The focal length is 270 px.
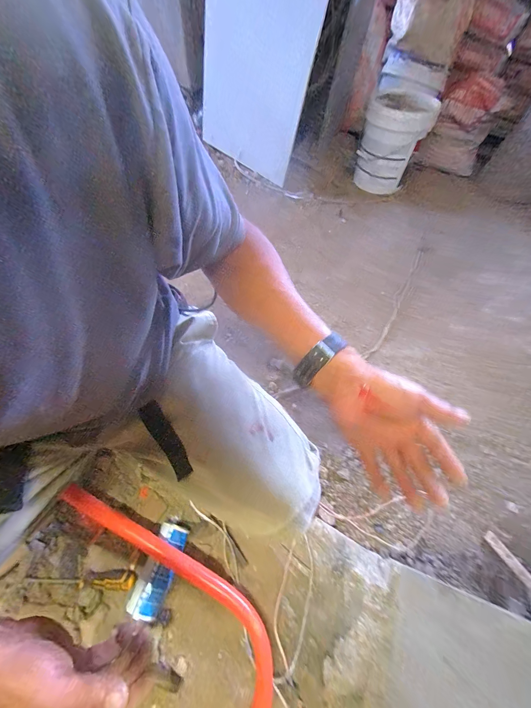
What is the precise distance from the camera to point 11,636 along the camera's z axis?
247 mm

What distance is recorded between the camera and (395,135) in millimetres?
1157

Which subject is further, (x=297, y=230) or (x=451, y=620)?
(x=297, y=230)

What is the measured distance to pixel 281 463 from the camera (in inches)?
14.60

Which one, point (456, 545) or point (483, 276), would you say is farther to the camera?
point (483, 276)

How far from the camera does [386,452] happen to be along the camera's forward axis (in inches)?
12.45

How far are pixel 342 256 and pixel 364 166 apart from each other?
55.3cm

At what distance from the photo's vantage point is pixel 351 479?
73.3cm

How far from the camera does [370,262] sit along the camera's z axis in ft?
3.694

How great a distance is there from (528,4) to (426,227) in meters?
1.372

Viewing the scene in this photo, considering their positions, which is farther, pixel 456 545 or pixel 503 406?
pixel 503 406

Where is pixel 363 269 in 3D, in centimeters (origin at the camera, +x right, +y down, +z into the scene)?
(39.9, -34.6, 109.9)

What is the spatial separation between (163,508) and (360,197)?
1.549 meters

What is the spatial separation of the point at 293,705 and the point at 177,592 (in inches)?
11.32

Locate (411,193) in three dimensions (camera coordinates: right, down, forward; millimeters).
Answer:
(748, -824, 1382)

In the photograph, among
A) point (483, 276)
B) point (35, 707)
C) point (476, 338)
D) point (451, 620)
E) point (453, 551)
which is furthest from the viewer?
point (483, 276)

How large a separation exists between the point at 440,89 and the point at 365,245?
0.788m

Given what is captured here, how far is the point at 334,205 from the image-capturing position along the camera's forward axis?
1.284 m

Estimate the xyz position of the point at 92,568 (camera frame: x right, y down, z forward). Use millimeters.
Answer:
(-380, 473, 592)

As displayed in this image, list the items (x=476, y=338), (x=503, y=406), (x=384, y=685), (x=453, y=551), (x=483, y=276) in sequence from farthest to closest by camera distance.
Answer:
(x=483, y=276) → (x=476, y=338) → (x=503, y=406) → (x=453, y=551) → (x=384, y=685)

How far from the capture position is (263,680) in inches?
18.69

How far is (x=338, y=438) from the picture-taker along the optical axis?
2.549 feet

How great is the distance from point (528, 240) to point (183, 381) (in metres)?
1.676
